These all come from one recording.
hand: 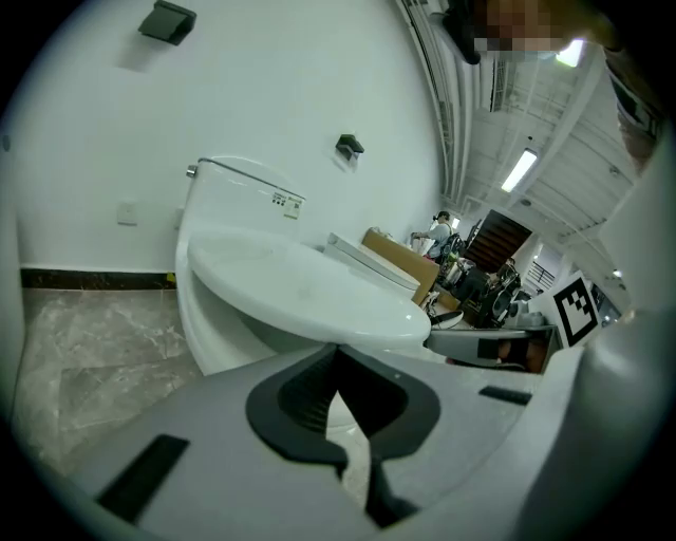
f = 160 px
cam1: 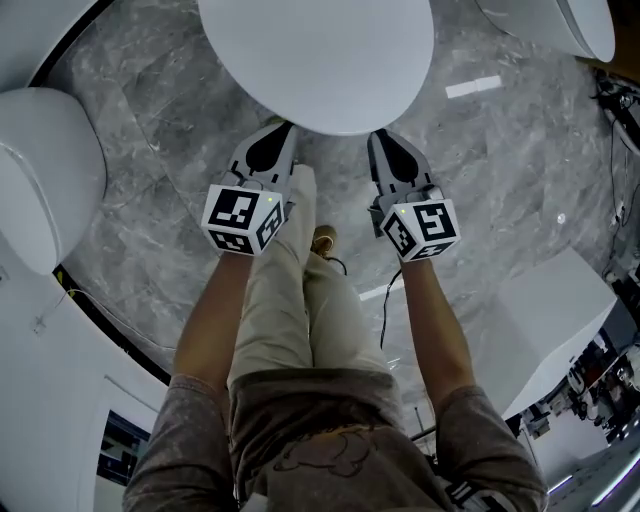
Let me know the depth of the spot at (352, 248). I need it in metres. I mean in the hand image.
The depth is 0.98 metres.
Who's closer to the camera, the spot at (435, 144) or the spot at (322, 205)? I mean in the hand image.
Closer: the spot at (322, 205)
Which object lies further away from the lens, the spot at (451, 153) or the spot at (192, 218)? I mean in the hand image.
The spot at (451, 153) is farther.
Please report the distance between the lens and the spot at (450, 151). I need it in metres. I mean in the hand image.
Somewhere near 2.10 metres.
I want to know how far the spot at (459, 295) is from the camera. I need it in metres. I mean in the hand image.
3.10 metres or so.
